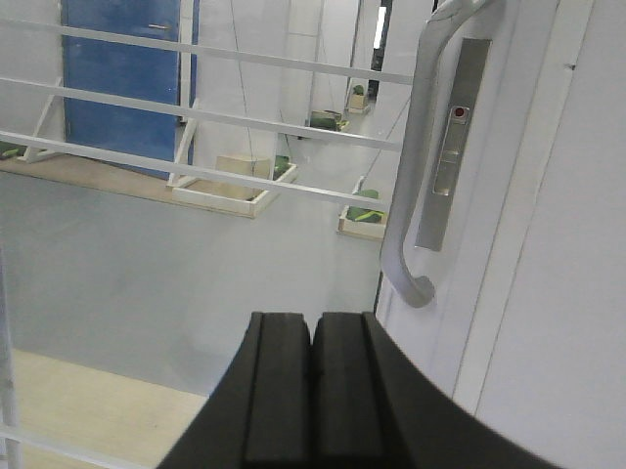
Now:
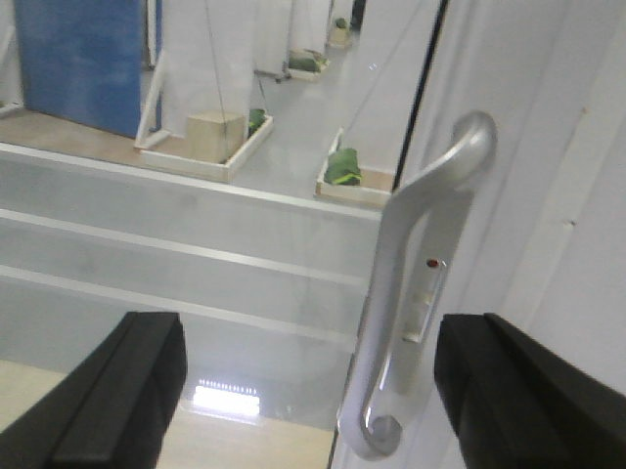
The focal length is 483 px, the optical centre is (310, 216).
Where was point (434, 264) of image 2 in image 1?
[460, 112]
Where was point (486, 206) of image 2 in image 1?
[501, 55]
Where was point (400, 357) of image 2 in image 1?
[432, 208]
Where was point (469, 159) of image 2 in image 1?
out of view
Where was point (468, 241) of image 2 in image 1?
[487, 90]
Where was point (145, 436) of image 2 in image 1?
on the gripper
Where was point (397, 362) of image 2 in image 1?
[430, 213]
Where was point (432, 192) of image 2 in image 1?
[457, 18]
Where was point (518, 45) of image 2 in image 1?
out of view
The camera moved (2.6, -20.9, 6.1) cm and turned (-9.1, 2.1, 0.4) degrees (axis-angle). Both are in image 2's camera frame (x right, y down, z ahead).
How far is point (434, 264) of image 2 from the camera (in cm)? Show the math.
Match in image 1: (460, 112)
Lens distortion: small
Without the rotation = (460, 112) rotated by (9.1, -2.1, -0.4) degrees = (447, 29)
Shift in y = 29 − 264 = -235 px
Pixels from centre = 29 − 216 = -187 px
Depth = (focal length × move down − pixels from centre × move ahead) / shift = (483 × (-20.9) − (-187) × 6.1) / (-235) = (-10094.7 − (-1140.7)) / (-235) = -8954 / (-235) = 38.1 cm
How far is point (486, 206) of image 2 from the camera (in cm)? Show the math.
Match in image 1: (501, 55)
Lens distortion: small
Without the rotation = (501, 55) rotated by (9.1, -2.1, -0.4) degrees = (492, -34)
Shift in y = -34 − 206 = -240 px
Pixels from centre = -34 − 216 = -250 px
Depth = (focal length × move down − pixels from centre × move ahead) / shift = (483 × (-20.9) − (-250) × 6.1) / (-240) = (-10094.7 − (-1525)) / (-240) = -8569.7 / (-240) = 35.7 cm
